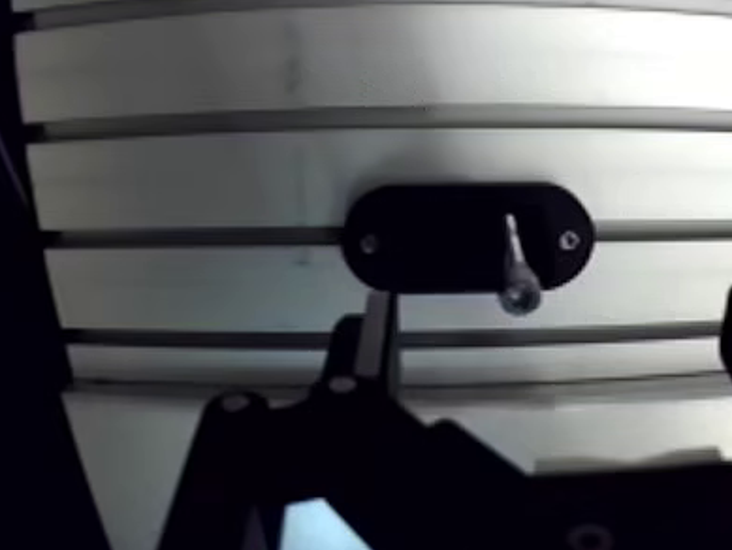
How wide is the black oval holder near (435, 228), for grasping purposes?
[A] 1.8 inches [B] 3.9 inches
A

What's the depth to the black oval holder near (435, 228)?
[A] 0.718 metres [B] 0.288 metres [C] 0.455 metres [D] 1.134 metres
B

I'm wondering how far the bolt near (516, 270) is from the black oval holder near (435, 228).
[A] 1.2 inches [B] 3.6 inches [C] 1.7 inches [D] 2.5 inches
C

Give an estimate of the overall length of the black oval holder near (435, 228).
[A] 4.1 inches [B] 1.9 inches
A

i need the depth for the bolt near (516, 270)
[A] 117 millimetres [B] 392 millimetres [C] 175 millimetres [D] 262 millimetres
D

